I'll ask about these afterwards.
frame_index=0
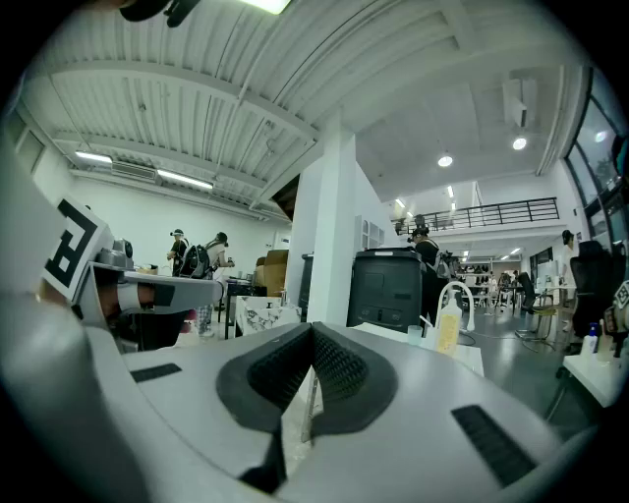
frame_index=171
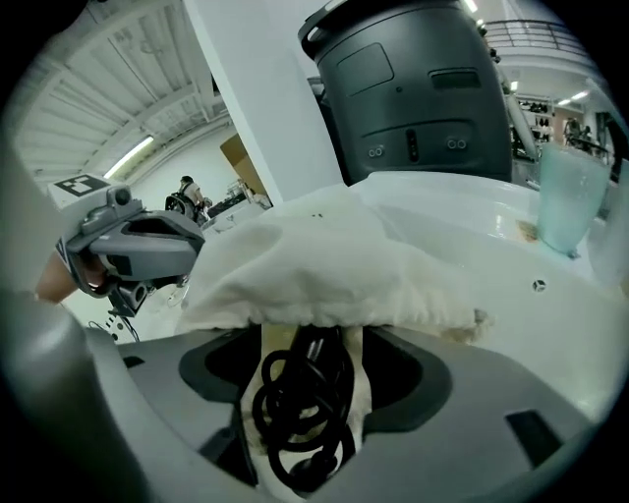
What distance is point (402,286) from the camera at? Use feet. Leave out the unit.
0.3
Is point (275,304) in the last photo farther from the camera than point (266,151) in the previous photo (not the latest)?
No
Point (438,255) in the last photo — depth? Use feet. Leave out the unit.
0.5
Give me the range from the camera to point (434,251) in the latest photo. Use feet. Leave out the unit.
0.5
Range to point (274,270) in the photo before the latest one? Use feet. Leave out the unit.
6.6
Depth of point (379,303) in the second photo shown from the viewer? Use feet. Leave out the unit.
0.3
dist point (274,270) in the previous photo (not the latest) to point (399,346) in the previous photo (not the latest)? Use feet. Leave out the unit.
6.7
